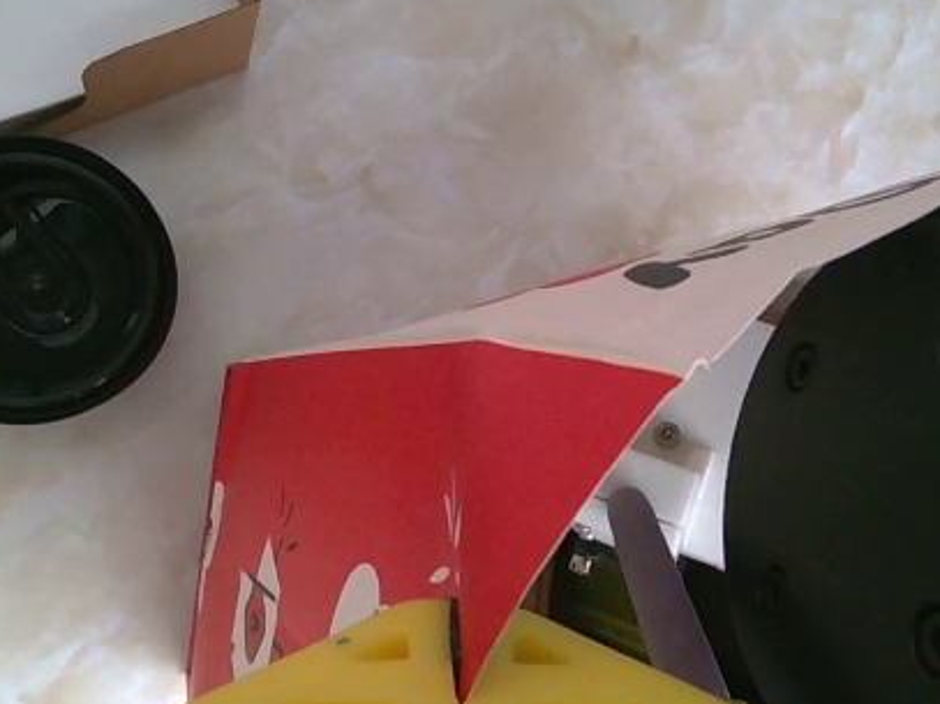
**To close the horizontal gap between the black round lid at 21,278 and the gripper by moving only the black round lid at 21,278, should it be shifted left or right?**
right

**Which side edge, right or left, would the cardboard box at 206,49 leave the frame through if it took the shortest horizontal path out?**
left

